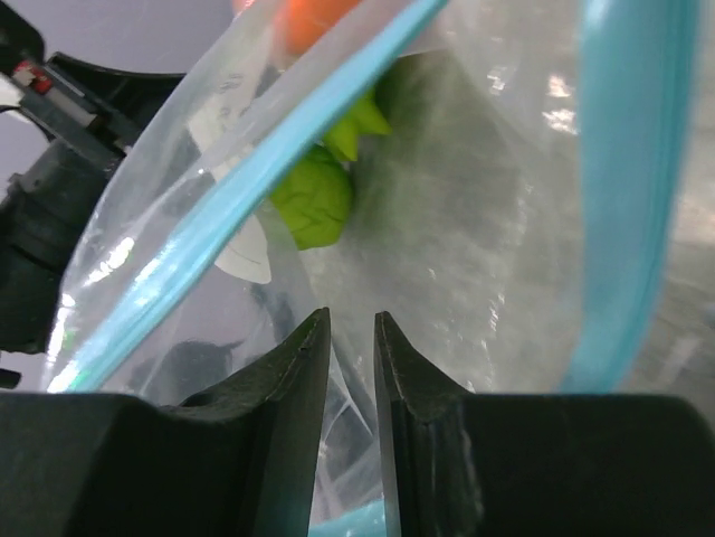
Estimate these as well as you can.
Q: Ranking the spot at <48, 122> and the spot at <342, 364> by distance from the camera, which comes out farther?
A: The spot at <342, 364> sits farther back.
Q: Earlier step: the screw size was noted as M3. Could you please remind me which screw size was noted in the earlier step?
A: The screw size noted earlier was M3.
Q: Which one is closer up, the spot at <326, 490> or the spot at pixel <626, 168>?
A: The spot at pixel <626, 168> sits closer.
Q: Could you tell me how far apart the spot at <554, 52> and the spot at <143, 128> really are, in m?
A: Approximately 0.202 metres.
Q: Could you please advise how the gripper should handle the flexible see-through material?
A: Pinch an edge gently.
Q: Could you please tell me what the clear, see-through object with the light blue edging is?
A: It looks like a transparent plastic bag or pouch with light blue trim.
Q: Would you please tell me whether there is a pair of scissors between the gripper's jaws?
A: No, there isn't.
